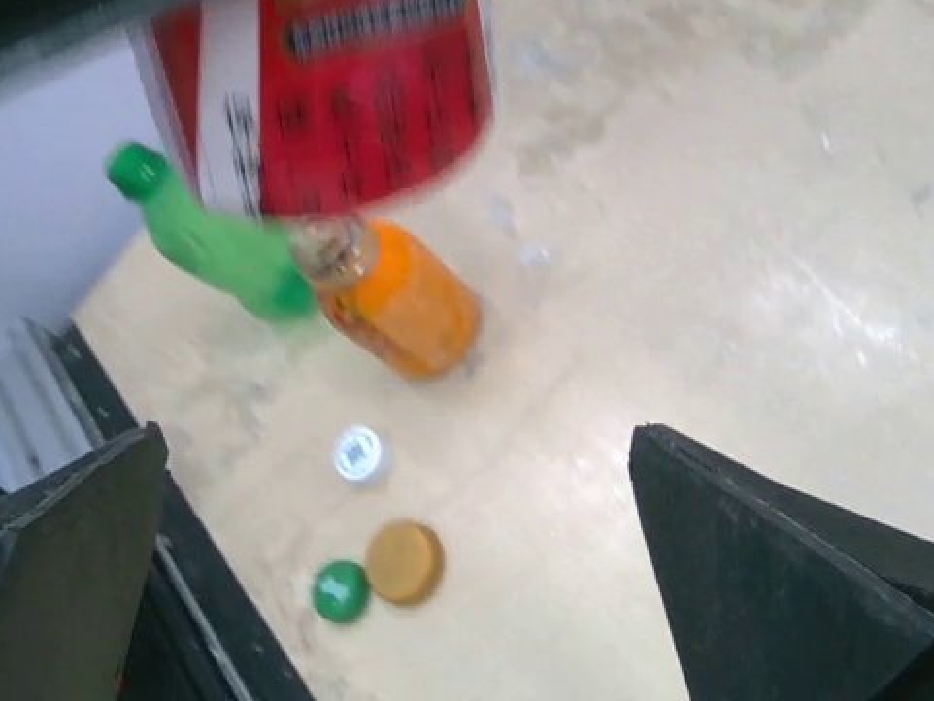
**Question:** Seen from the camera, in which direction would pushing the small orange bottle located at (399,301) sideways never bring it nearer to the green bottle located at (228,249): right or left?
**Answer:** right

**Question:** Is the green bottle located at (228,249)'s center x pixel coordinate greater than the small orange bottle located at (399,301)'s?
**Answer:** no

